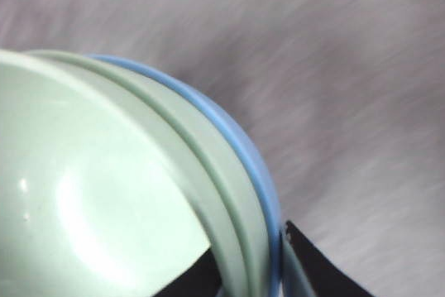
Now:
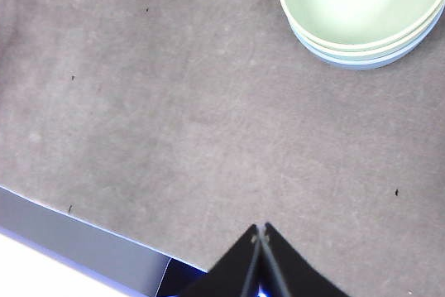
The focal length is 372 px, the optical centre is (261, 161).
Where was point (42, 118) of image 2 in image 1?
out of view
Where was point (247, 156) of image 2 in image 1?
out of view
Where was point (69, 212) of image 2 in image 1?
out of view
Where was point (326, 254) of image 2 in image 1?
out of view
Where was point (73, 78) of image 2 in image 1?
out of view
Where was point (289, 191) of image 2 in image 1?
out of view
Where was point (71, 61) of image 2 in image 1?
out of view
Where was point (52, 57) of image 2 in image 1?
out of view
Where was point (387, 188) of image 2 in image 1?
out of view
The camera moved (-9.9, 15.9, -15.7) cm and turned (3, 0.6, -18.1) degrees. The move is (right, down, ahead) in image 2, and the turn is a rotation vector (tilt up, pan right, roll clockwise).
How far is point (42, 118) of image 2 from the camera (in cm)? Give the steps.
Same point in image 1: out of view, so can't triangulate
Estimated depth ≈ 45.7 cm
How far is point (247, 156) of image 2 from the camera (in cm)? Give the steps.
Same point in image 1: out of view, so can't triangulate
Estimated depth ≈ 38.2 cm
